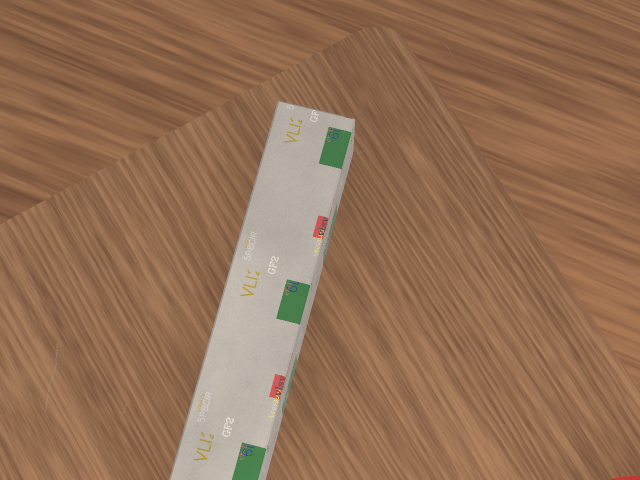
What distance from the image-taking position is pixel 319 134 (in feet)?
2.392

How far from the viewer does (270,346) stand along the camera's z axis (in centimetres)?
69.6

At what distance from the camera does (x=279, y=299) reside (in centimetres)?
70.3

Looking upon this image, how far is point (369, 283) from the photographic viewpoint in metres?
0.754

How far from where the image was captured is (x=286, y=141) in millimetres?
728

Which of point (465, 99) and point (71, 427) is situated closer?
point (71, 427)

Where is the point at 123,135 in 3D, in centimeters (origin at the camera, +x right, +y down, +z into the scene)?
(-10.2, -5.4, 78.0)

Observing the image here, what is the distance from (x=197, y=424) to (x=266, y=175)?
0.124 m

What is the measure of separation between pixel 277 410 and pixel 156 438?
0.239ft

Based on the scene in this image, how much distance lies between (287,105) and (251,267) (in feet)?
0.276

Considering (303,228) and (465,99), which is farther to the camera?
(465,99)

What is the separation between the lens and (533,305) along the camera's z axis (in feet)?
2.463

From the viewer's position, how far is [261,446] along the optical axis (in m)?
0.682

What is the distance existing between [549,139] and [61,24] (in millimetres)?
264

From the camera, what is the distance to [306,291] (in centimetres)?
70.4

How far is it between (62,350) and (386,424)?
0.164 metres

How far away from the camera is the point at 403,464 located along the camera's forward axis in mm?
726

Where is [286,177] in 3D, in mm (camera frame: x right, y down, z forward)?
(-16, -30, 722)

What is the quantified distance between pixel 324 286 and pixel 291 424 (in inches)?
2.82

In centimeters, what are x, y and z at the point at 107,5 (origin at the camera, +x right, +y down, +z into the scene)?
(-11.3, -12.5, 80.3)
